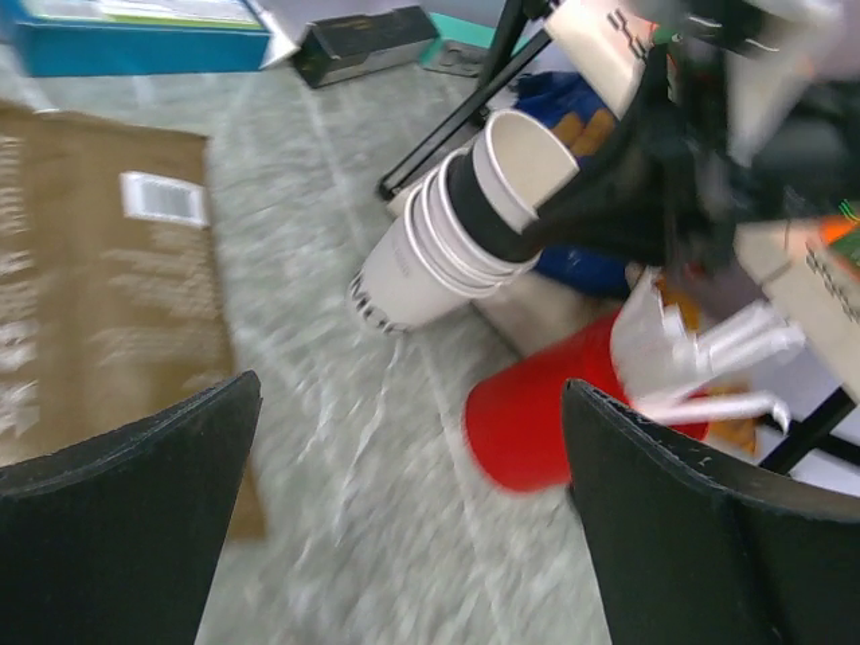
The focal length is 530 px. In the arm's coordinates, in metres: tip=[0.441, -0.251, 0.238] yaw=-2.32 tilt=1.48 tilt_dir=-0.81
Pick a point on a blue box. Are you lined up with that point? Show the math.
Blue box: pixel (58, 36)
Where the gripper would land if it went straight down: (223, 529)
Error right in the image ≈ -0.182 m
Error up in the image ≈ 0.279 m
Image right, in the arm's axes = (cos(yaw), sin(yaw)) = (cos(-2.32), sin(-2.32)) = (-0.681, -0.732)
Image up, in the arm's axes = (-sin(yaw), cos(yaw)) = (0.732, -0.681)
Move = error right · image right + error up · image up = -0.182 · (-0.681, -0.732) + 0.279 · (0.732, -0.681) = (0.328, -0.057) m
New position = tip + move = (0.441, -0.251) + (0.328, -0.057) = (0.769, -0.308) m
Distance to move = √(0.328² + (-0.057)²) = 0.333 m
Lined up (within 0.02 m)? 0.333 ≥ 0.02, so no
